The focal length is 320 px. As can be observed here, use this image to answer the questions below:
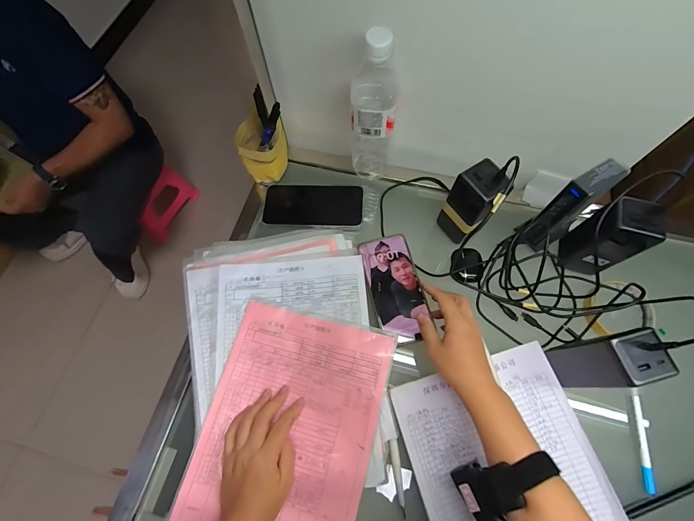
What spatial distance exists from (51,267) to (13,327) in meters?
0.311

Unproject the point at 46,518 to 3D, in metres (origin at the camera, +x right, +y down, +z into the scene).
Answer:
(-1.333, 1.145, 1.432)

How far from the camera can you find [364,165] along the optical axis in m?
0.569

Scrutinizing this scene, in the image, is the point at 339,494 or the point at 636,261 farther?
the point at 636,261

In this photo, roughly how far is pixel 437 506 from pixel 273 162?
51.7cm

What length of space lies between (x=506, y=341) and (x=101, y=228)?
1.050m

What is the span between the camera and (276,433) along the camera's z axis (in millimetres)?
380

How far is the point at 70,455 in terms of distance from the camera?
4.874ft

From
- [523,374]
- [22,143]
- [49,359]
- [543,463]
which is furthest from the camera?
[49,359]

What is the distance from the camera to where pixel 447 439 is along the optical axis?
0.409 m

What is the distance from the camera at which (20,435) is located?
1407mm

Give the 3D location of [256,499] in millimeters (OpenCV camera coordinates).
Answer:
(-99, 260, 352)

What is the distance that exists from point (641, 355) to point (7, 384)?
209.0cm

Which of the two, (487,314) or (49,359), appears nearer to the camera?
(487,314)

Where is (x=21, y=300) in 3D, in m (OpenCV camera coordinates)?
(-1.369, 0.170, 1.360)

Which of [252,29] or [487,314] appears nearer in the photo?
[252,29]

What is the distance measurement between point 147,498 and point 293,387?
21.6 centimetres

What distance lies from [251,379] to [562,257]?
18.84 inches

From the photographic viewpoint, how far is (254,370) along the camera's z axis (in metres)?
0.439

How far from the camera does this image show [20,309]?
1.366 m

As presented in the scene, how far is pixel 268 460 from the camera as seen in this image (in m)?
0.365

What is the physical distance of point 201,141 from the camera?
4.873 feet

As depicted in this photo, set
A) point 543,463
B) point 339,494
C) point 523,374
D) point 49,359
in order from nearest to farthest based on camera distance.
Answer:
point 543,463, point 339,494, point 523,374, point 49,359
